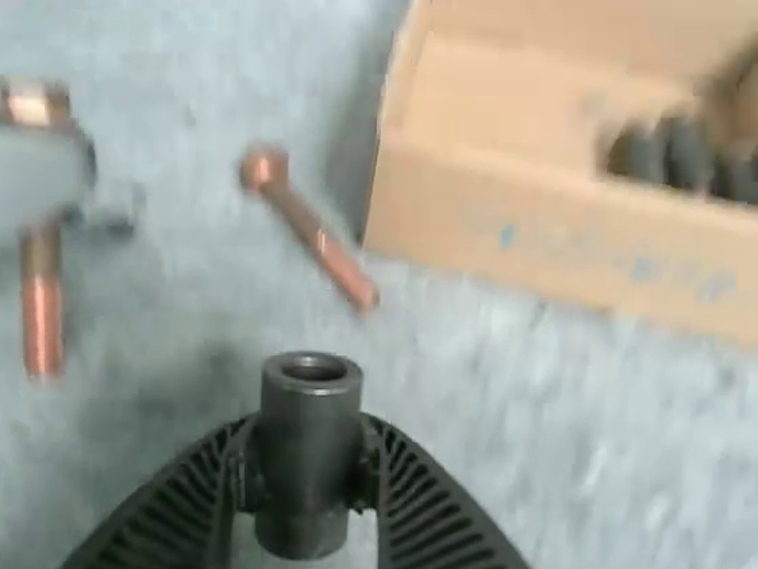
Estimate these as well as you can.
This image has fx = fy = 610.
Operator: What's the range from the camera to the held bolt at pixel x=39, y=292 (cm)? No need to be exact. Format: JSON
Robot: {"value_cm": 16}
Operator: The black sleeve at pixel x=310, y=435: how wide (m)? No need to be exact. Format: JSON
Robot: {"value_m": 0.02}
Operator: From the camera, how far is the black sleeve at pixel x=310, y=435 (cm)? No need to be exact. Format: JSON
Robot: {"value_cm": 11}
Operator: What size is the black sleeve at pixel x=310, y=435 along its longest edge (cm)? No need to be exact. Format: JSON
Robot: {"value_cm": 4}
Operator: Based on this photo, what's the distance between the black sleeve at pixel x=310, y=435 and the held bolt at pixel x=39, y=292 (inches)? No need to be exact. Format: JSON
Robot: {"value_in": 4}
